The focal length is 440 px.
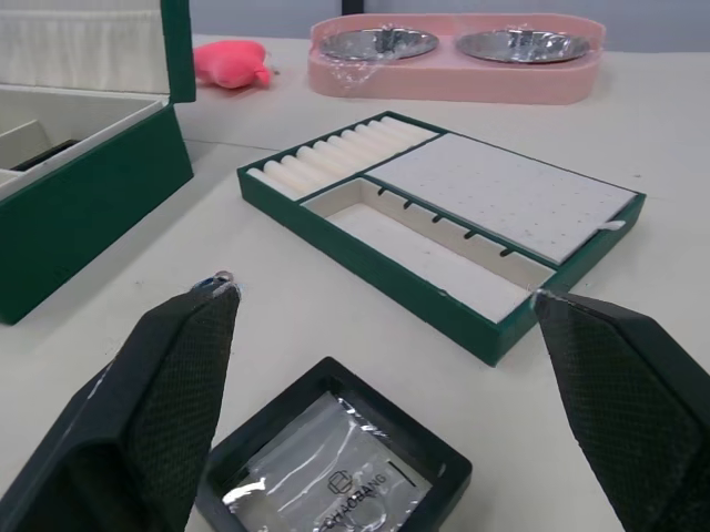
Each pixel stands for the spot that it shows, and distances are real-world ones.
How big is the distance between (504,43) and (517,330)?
44.3 centimetres

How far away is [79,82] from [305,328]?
31.0 centimetres

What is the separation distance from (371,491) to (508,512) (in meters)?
0.047

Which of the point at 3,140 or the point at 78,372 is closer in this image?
the point at 78,372

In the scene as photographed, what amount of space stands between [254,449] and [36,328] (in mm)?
151

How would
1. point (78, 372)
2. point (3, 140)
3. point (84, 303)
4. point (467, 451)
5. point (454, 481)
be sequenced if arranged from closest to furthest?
1. point (454, 481)
2. point (467, 451)
3. point (78, 372)
4. point (84, 303)
5. point (3, 140)

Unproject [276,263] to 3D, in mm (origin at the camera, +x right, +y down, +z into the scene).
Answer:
(-45, -3, 256)

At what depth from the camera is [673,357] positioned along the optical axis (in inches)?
2.62

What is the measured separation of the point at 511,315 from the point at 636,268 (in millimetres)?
109

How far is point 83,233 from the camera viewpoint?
0.256 meters

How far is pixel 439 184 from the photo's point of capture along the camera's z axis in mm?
275

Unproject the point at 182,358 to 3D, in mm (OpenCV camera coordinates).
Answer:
(-28, 15, 70)

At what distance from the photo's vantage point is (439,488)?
0.444 ft

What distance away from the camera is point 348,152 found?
1.060 ft

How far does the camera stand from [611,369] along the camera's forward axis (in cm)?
7.4

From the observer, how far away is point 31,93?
344 millimetres

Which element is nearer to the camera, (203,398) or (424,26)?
(203,398)

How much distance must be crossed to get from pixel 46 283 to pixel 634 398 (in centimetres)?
27.5

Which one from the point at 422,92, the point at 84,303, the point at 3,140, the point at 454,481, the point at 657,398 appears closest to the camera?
the point at 657,398

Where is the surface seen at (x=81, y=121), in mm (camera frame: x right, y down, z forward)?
(-218, -118, 341)

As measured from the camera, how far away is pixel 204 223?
29.4 centimetres

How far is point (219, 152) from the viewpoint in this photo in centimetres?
37.9

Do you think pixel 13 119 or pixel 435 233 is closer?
pixel 435 233
